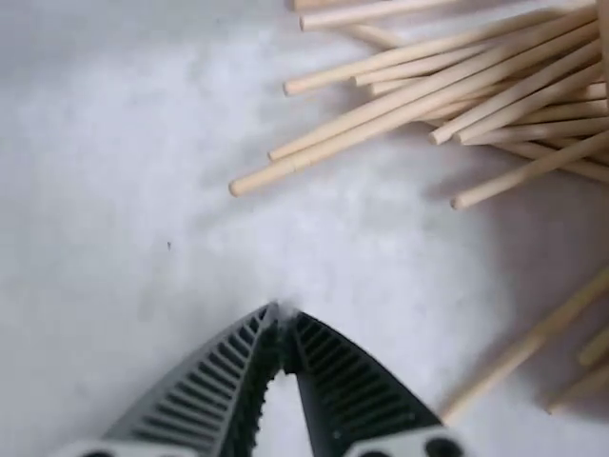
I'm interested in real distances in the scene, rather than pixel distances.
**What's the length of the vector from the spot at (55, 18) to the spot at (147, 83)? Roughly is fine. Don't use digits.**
Forty-seven millimetres.

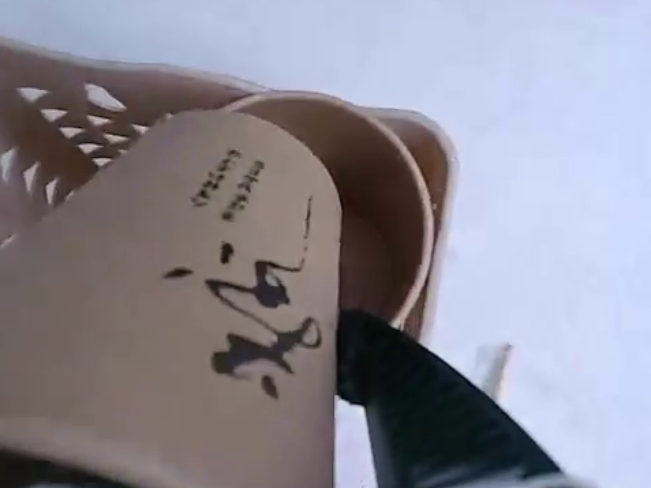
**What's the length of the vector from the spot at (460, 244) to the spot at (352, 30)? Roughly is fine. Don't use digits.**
One hundred thirty-six millimetres.

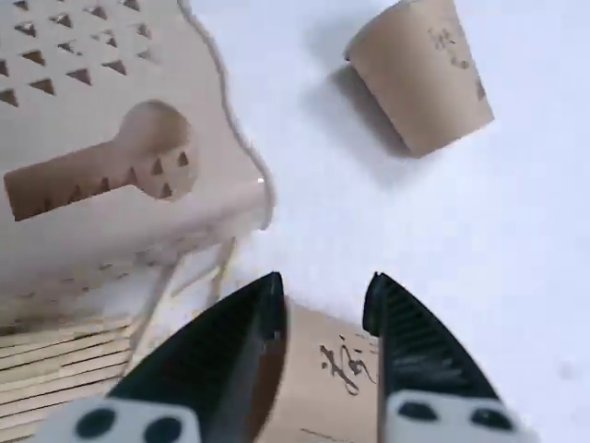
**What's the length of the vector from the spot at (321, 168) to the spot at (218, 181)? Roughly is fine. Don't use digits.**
One hundred eleven millimetres.

